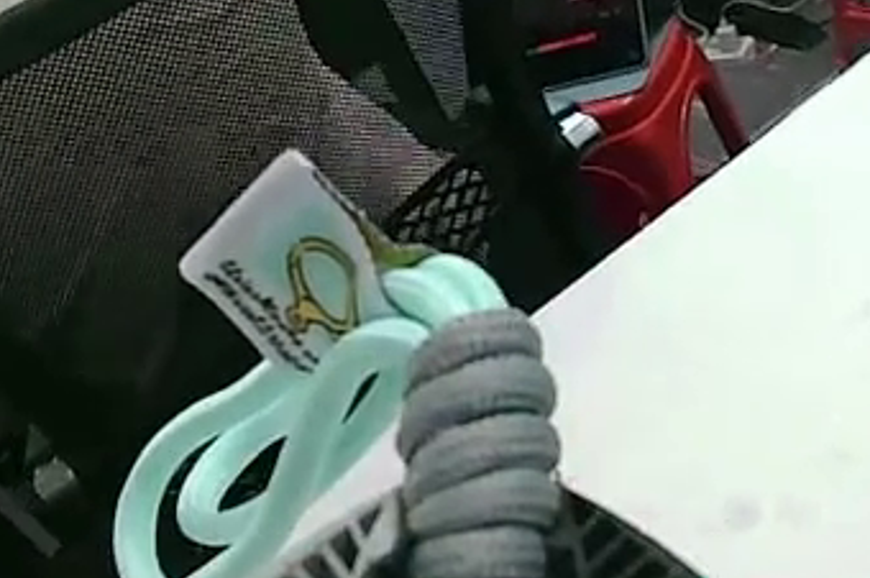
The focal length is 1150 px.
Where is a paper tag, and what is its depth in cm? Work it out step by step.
Position in the image: (290, 262)
Endpoints: (231, 206), (359, 321)
Size in the image = √((359 − 231)² + (321 − 206)²) = 172 px
Physical size ≈ 2.3 cm
Depth = focal length × physical size ÷ size in the image = 1150 × 2.3 ÷ 172 = 15.4 cm
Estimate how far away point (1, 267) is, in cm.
76.9
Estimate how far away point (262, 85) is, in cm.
77.9
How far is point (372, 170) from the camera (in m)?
0.850
